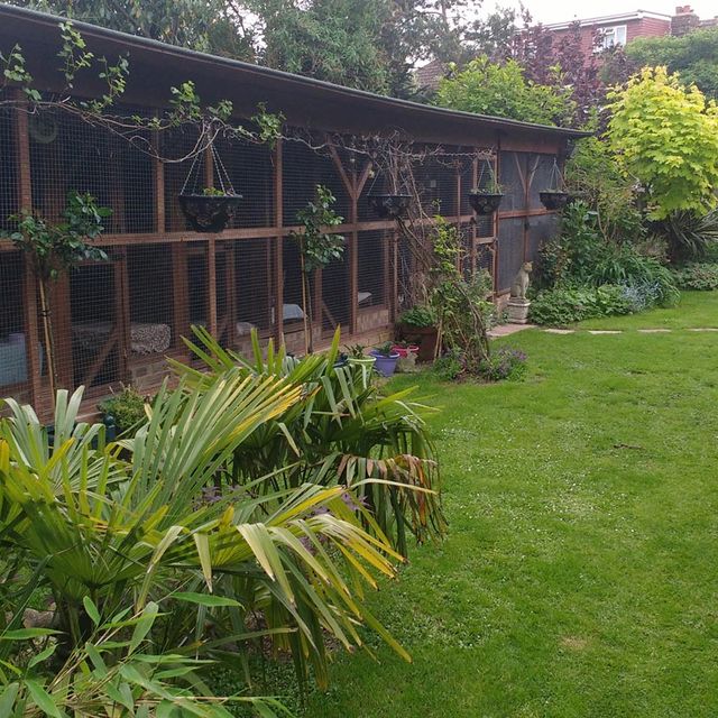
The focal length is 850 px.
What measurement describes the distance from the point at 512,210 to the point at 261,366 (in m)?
10.1

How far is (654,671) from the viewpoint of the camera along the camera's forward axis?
143 inches

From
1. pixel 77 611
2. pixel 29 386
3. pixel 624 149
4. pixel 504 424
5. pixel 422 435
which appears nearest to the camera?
pixel 77 611

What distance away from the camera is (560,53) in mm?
20562

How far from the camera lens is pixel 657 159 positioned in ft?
46.8

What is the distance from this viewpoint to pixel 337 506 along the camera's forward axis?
8.82 feet

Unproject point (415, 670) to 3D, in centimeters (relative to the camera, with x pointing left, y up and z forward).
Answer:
(-24, -134, 366)

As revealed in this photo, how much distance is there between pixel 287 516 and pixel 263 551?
34cm

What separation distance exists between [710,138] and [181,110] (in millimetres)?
10813

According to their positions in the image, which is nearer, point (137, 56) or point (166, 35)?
point (137, 56)

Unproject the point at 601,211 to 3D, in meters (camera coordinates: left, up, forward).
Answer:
(-4.28, 2.60, 15.06)

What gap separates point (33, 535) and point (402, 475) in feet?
5.41

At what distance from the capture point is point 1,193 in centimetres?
567

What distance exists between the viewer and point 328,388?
146 inches

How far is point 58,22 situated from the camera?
5180 millimetres

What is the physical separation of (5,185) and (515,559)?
406 centimetres

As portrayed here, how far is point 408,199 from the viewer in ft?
31.1

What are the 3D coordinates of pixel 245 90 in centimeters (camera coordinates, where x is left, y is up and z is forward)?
(100, 236, 749)

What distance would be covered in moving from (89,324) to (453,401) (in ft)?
11.3

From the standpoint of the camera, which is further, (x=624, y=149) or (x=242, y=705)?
(x=624, y=149)

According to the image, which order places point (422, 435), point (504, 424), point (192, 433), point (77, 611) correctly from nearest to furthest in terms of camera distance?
point (77, 611) < point (192, 433) < point (422, 435) < point (504, 424)

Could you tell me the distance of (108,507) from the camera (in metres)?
2.61

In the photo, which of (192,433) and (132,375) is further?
(132,375)
